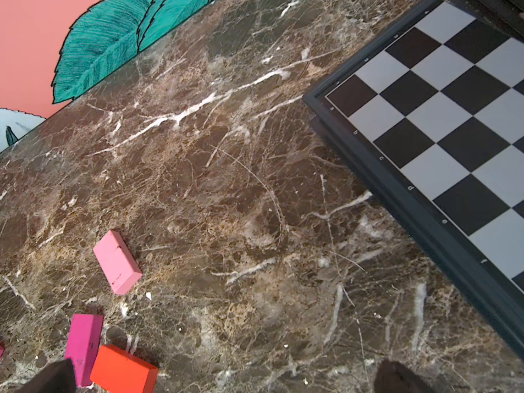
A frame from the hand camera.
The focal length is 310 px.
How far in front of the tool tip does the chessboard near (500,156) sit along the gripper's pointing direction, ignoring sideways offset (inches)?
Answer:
4.7 inches.
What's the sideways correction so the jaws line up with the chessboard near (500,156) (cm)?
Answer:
17.0 centimetres to the right.
